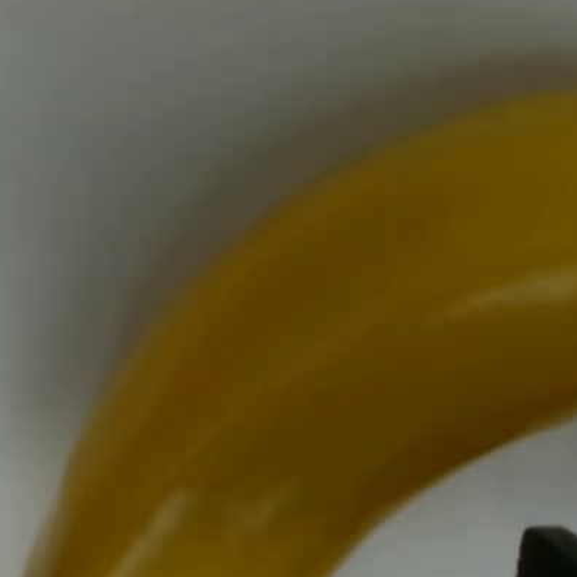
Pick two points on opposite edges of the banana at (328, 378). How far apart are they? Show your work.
True size ≈ 3.7 cm
Opposite edges: (229, 250), (416, 492)
Size in pixels = √((416 − 229)² + (492 − 250)²) = 306 px
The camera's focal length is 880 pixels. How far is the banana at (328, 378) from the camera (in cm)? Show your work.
Depth = focal length × true size / size in pixels = 880 × 3.7 / 306 = 10.6 cm
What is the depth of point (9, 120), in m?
0.11
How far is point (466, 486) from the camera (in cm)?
13.8
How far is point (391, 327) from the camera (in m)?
0.10
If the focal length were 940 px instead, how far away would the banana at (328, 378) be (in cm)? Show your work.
Depth = focal length × true size / size in pixels = 940 × 3.7 / 306 = 11.4 cm
